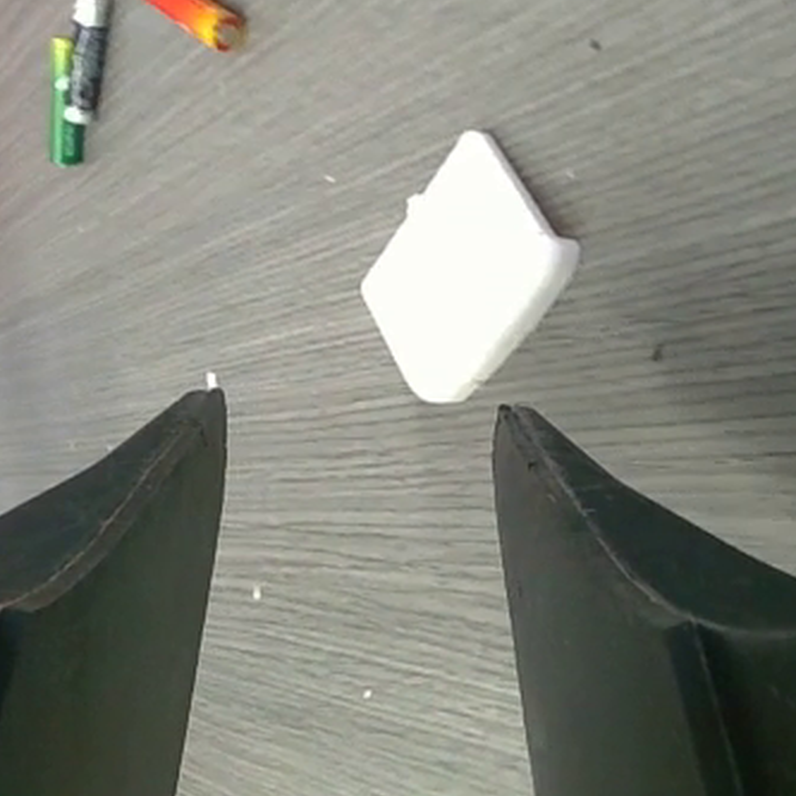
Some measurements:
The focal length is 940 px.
Input: Is the gripper pointing at the orange battery at [197, 13] tightly enough, meaning within 0.8 in?
Output: No.
Input: How much left-right adjustment before the fingers are lined up with the green battery at [65, 139]? (Unit: inches)
Output: 4.1 in to the left.
Input: Robot, how far forward along the approach axis is the orange battery at [197, 13] from your fingertips? (Unit: inches)
Output: 5.1 in.
Input: Tell me the along-axis distance from the gripper's tips to the green battery at [65, 139]. (Unit: inches)
Output: 6.5 in.
